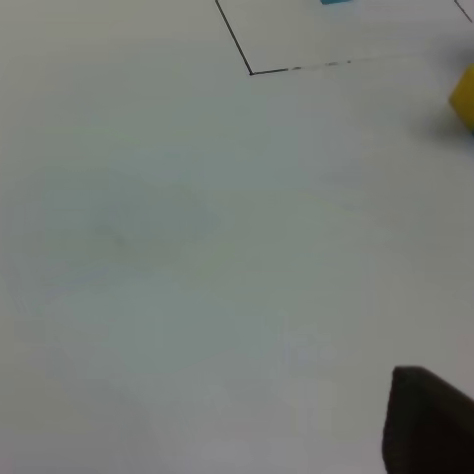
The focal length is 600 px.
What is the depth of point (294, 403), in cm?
33.5
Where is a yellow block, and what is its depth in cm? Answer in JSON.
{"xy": [469, 99], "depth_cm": 46.4}
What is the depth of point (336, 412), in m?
0.33
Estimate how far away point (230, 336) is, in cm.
35.9
